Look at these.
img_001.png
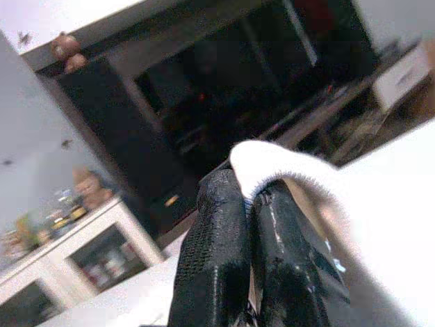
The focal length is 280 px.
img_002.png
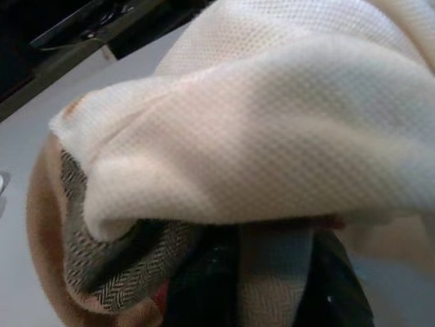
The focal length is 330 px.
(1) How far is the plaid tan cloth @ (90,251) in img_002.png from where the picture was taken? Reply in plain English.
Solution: It's about 6.2 cm away.
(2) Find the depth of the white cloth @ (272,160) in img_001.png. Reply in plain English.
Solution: Its depth is about 8.1 cm.
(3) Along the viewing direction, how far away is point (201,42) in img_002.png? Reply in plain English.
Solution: 6.4 cm from the camera.
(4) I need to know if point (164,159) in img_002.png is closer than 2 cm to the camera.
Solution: no
